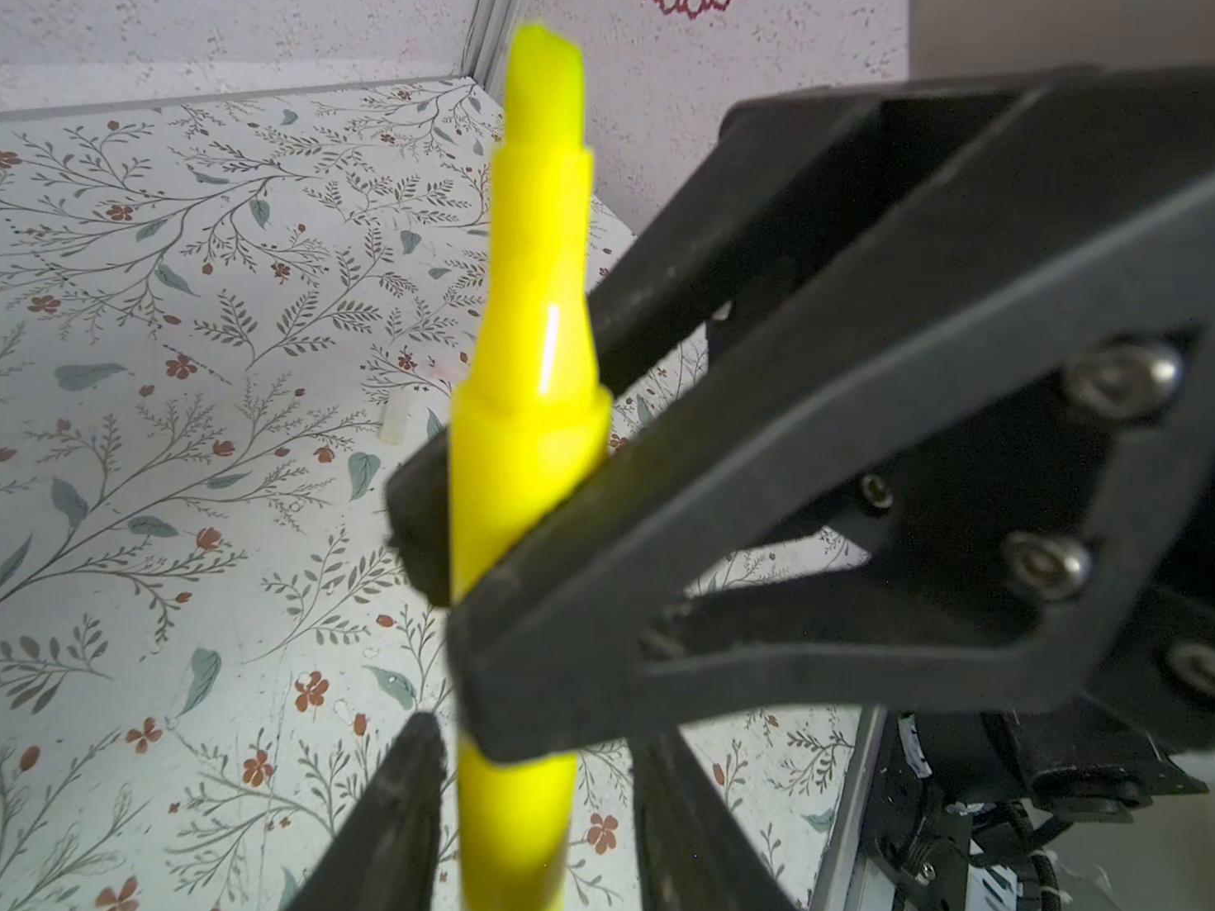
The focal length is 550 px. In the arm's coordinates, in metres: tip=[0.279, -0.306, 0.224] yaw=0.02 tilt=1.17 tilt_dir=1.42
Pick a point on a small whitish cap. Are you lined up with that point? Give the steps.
Small whitish cap: pixel (399, 427)
Spot straight below the gripper: (355, 840)
Gap right in the picture: about -0.016 m, ignoring height (the point only appears right of the landing spot because of the viewpoint)
Gap up in the picture: about 0.217 m
Picture right, in the arm's axes = (cos(yaw), sin(yaw)) = (cos(0.02), sin(0.02)) = (1.000, 0.020)
Picture up, in the arm's axes = (-sin(yaw), cos(yaw)) = (-0.020, 1.000)
Move = gap right * picture right + gap up * picture up = -0.016 * (1.000, 0.020) + 0.217 * (-0.020, 1.000) = (-0.020, 0.217) m
Goal = tip + move = (0.279, -0.306) + (-0.020, 0.217) = (0.259, -0.089) m
Length of the move = sqrt((-0.020)^2 + 0.217^2) = 0.218 m
Lined up (within 0.02 m)? 0.218 >= 0.02, so no
